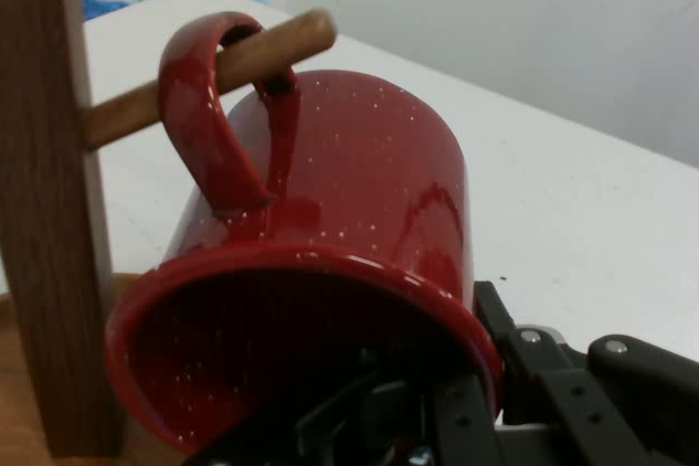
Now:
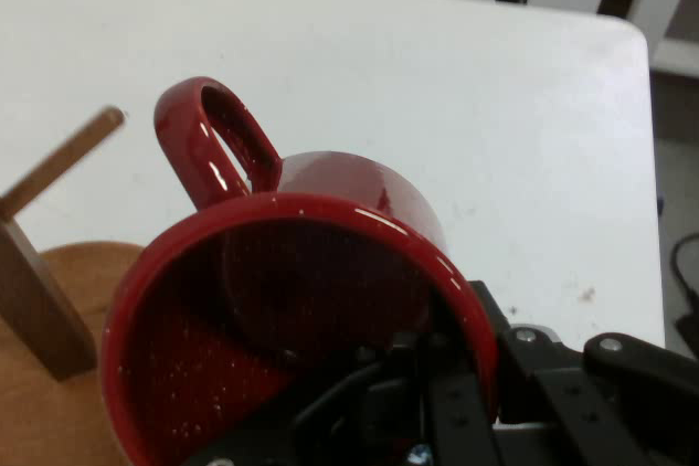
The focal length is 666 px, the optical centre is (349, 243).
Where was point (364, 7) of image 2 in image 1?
[559, 140]
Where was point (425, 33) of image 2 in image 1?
[631, 184]
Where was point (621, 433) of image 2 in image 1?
on the gripper
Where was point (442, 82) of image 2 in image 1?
[651, 239]
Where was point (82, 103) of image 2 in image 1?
hidden
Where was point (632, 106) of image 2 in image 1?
out of view
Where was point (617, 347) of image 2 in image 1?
on the gripper
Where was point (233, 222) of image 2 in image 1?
moved
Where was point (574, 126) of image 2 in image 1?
out of view
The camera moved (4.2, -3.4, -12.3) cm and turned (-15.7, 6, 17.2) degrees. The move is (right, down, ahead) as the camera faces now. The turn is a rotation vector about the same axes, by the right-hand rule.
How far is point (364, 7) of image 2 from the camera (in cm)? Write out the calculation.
In image 1: (559, 140)
Lens distortion: small
Without the rotation = (559, 140) rotated by (15.7, -6, -17.2) degrees = (431, -106)
Disparity in y = -106 − 7 = -113 px
Pixels from centre = -106 − 243 = -349 px
Depth = (focal length × move down − pixels from centre × move ahead) / disparity = (666 × (-3.4) − (-349) × (-12.3)) / (-113) = (-2264.4 − 4292.7) / (-113) = -6557.1 / (-113) = 58.0 cm
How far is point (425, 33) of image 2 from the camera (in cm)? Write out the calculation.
In image 1: (631, 184)
Lens distortion: small
Without the rotation = (631, 184) rotated by (15.7, -6, -17.2) degrees = (513, -78)
Disparity in y = -78 − 33 = -111 px
Pixels from centre = -78 − 243 = -321 px
Depth = (focal length × move down − pixels from centre × move ahead) / disparity = (666 × (-3.4) − (-321) × (-12.3)) / (-111) = (-2264.4 − 3948.3) / (-111) = -6212.7 / (-111) = 56.0 cm
